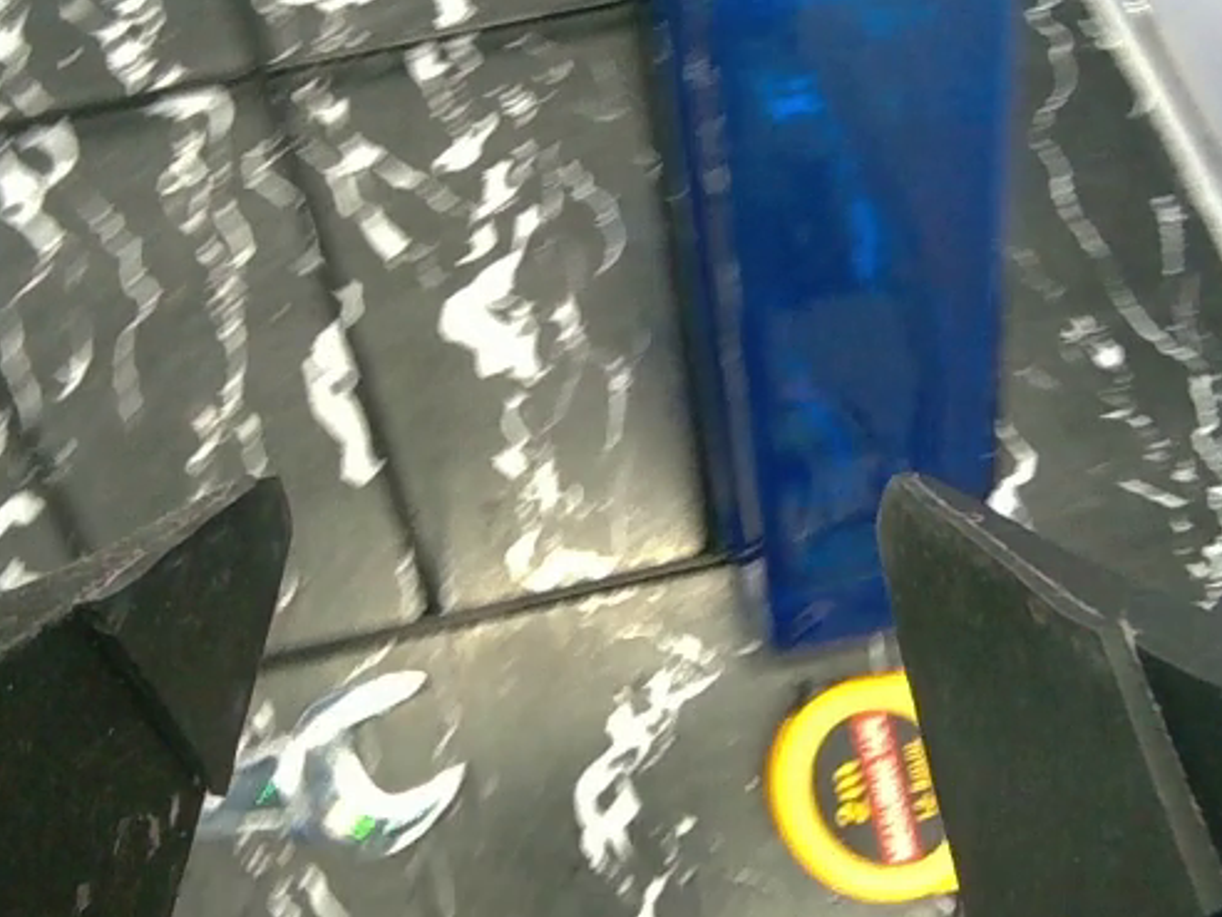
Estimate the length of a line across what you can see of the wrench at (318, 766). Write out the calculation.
True size ≈ 3.8 cm
Edge pixels: (298, 721), (353, 845)
Apparent size = √((353 - 298)² + (845 - 721)²) = 136 px
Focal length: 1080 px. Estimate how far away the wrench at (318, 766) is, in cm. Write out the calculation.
Depth = focal length · true size / apparent size = 1080 · 3.8 / 136 = 30.2 cm
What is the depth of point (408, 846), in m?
0.301
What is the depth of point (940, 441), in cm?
24.9
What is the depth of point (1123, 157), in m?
0.361
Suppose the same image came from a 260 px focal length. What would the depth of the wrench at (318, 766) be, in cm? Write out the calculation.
Depth = focal length · true size / apparent size = 260 · 3.8 / 136 = 7.3 cm
